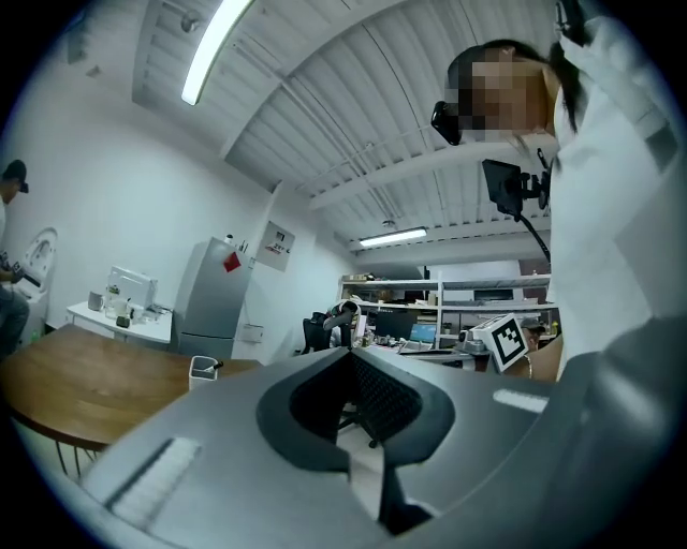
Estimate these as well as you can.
Input: How far off is pixel (366, 197) from whoever took this picture?
Output: 2.48 metres.
Input: How far from the camera would you say pixel (312, 254) is?
Output: 2.95 metres.
Input: Let me know how far beyond pixel (442, 146) pixel (385, 188) sits along the viewing direction.
Output: 0.80 metres.
Input: Is the camera closer to pixel (207, 179) than to pixel (476, 235)? Yes or no?
Output: Yes.
Input: What's the camera's distance to pixel (479, 279)?
Output: 2.04 metres.
Input: Can you estimate how far pixel (366, 197) is from pixel (385, 188)?
Output: 0.38 metres.
